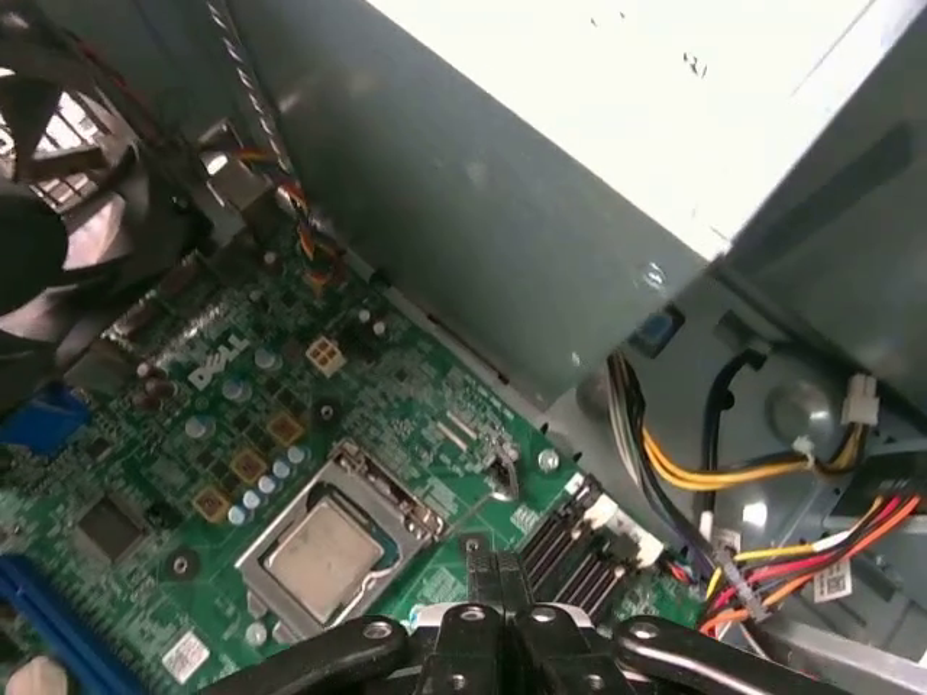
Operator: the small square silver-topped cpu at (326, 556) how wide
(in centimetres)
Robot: 3.1 cm
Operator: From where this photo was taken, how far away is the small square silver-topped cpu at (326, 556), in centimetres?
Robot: 19.3 cm
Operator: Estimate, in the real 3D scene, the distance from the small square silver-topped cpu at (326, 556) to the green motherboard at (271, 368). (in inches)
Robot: 2.8 in
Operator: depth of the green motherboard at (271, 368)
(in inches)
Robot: 8.4 in
